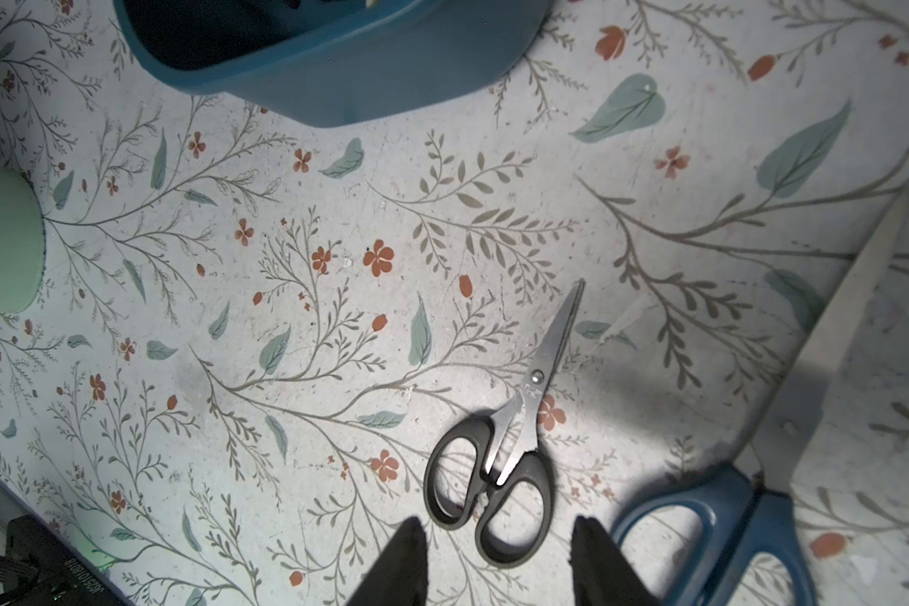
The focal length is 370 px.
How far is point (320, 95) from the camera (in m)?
0.137
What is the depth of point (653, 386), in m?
0.142
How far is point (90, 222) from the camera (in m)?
0.258
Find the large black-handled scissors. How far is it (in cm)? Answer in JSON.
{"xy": [507, 463], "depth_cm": 15.9}
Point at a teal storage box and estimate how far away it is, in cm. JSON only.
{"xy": [338, 63], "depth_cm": 11.5}
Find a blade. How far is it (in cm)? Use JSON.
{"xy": [791, 420], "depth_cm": 12.2}
